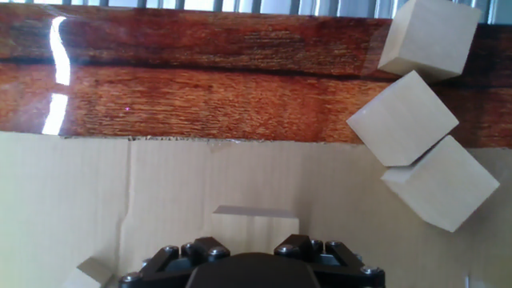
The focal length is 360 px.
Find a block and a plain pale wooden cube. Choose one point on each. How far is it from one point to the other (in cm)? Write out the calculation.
Block: at (445, 184), depth ≈ 31.3 cm
Plain pale wooden cube: at (404, 121), depth ≈ 31.7 cm
Gap in the image plane ≈ 6.4 cm
Depth gap = 31.7 - 31.3 = 0.4 cm
Straight-line distance = sqrt(gap in the image plane^2 + depth gap^2) = sqrt(6.4^2 + 0.4^2) = 6.4 cm
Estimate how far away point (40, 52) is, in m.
0.384
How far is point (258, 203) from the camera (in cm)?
37.6
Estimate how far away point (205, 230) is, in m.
0.376
